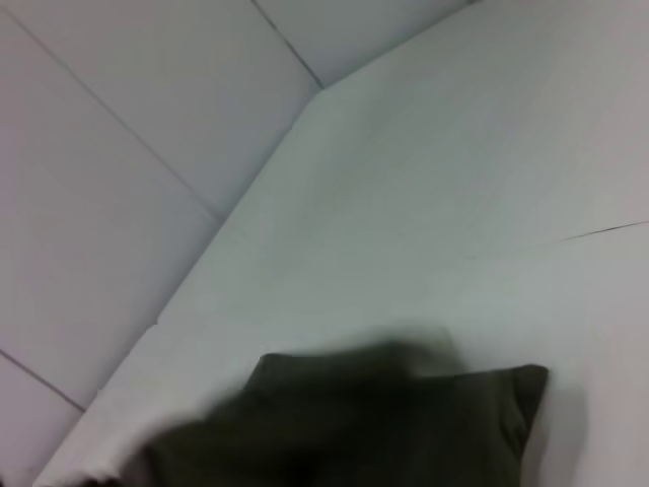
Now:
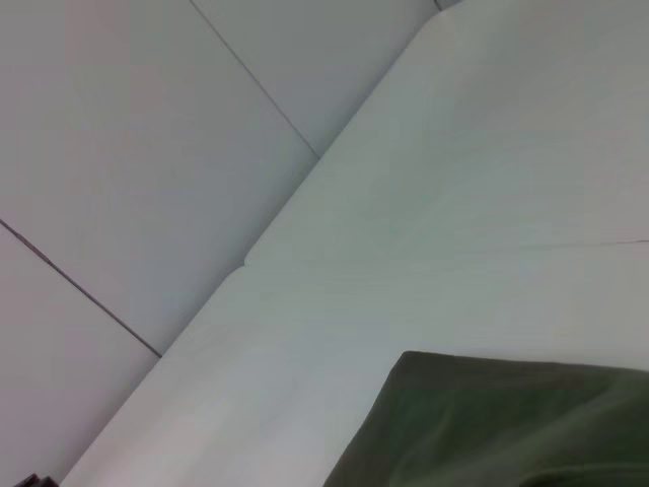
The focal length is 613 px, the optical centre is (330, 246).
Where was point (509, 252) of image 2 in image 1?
[354, 283]
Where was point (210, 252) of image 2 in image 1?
[126, 312]
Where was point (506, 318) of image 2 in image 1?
[348, 333]
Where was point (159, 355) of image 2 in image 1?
[83, 410]
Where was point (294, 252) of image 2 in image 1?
[200, 304]
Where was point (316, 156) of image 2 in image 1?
[221, 220]
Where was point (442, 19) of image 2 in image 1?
[324, 96]
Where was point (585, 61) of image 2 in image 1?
[417, 130]
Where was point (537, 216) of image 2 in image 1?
[375, 254]
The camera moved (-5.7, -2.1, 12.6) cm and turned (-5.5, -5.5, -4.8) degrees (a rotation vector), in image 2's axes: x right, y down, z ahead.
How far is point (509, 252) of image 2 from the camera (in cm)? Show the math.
Same point in image 1: (354, 283)
Lens distortion: small
Without the rotation = (354, 283) rotated by (5.5, 5.5, 4.8) degrees = (413, 229)
Parallax in x = 413 - 509 = -96 px
Pixels from centre = 413 - 330 = 83 px
Depth = (focal length * move right - pixels from centre * move ahead) / parallax = (613 * (-5.7) - 83 * 12.6) / (-96) = (-3494.1 - 1045.8) / (-96) = -4539.9 / (-96) = 47.3 cm
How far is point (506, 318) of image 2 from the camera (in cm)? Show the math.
Same point in image 1: (348, 333)
Lens distortion: small
Without the rotation = (348, 333) rotated by (5.5, 5.5, 4.8) degrees = (402, 278)
Parallax in x = 402 - 506 = -104 px
Pixels from centre = 402 - 330 = 72 px
Depth = (focal length * move right - pixels from centre * move ahead) / parallax = (613 * (-5.7) - 72 * 12.6) / (-104) = (-3494.1 - 907.2) / (-104) = -4401.3 / (-104) = 42.3 cm
